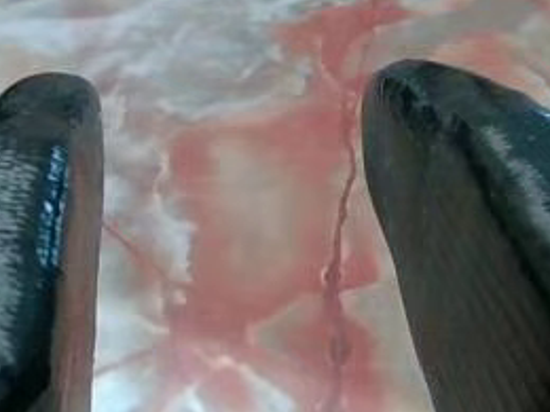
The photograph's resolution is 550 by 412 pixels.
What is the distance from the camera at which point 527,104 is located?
0.082 m

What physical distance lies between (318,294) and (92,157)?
15.2 cm

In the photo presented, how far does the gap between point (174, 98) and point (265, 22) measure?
75mm

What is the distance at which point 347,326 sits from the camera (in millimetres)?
221

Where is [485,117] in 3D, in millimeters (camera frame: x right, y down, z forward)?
(18, -8, 78)

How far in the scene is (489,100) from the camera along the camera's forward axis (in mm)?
81

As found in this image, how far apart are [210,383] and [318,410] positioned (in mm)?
27

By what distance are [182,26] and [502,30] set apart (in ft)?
0.454

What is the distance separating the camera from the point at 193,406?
203 millimetres

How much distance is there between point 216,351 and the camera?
8.55 inches

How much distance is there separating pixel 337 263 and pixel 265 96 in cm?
10.3

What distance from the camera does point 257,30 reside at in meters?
0.376

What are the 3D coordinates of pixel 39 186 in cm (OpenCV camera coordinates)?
(-1.9, -0.2, 6.7)

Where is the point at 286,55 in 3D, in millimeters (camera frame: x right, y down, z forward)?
(3, -62, 353)

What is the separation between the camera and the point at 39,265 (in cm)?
6.1

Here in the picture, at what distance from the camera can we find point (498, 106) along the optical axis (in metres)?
0.080

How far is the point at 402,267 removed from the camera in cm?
9.5
